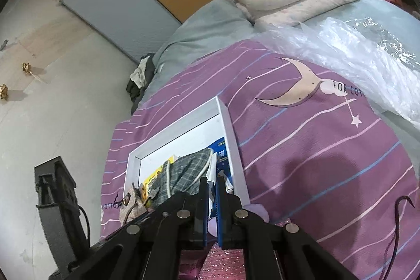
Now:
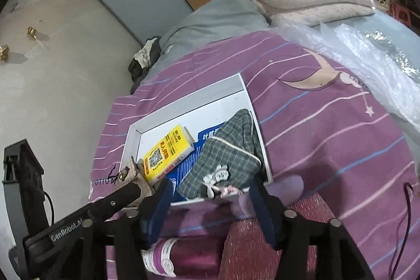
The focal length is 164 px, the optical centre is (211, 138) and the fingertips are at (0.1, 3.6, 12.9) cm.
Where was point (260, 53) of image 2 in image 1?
[240, 68]
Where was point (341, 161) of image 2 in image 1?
[319, 184]
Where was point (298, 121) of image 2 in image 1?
[276, 142]
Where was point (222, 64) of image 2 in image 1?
[206, 84]
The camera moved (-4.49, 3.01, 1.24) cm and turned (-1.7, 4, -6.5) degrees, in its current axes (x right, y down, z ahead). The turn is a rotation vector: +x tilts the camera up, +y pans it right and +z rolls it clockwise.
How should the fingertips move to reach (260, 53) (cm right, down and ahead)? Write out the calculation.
Match in image 1: (240, 68)
Lens distortion: too large to triangulate
Depth ≈ 27.2 cm
Right of the camera ≈ 9.4 cm
Down from the camera ≈ -16.3 cm
Offset = (right, down, depth) − fingertips = (9.4, -16.3, 27.2) − (0.1, 3.6, 12.9) = (9.3, -19.9, 14.3) cm
Between the fingers? no
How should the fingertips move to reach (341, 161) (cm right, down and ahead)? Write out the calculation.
Match in image 1: (319, 184)
Lens distortion: too large to triangulate
Depth ≈ 12.8 cm
Right of the camera ≈ 13.3 cm
Down from the camera ≈ 2.3 cm
Offset = (right, down, depth) − fingertips = (13.3, 2.3, 12.8) − (0.1, 3.6, 12.9) = (13.2, -1.3, -0.1) cm
Between the fingers? no
